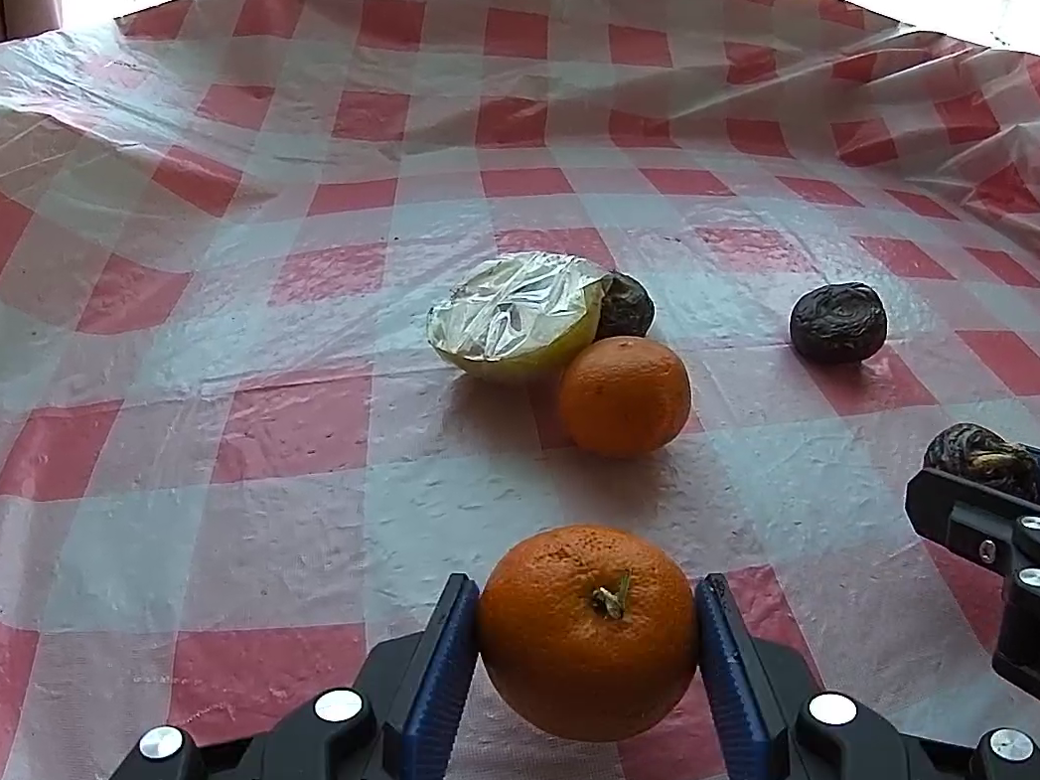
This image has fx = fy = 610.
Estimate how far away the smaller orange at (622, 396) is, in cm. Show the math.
Actual size ≈ 4.0 cm
Edge pixels: (559, 396), (690, 396)
Size in the image = 690 − 559 = 131 px
Depth = focal length × actual size ÷ size in the image = 610 × 4.0 ÷ 131 = 18.6 cm
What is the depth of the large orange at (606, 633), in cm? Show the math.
Actual size ≈ 3.9 cm
Edge pixels: (479, 633), (695, 633)
Size in the image = 695 − 479 = 216 px
Depth = focal length × actual size ÷ size in the image = 610 × 3.9 ÷ 216 = 11.0 cm
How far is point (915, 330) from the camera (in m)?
0.276
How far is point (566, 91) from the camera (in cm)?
45.6
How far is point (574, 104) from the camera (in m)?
0.458
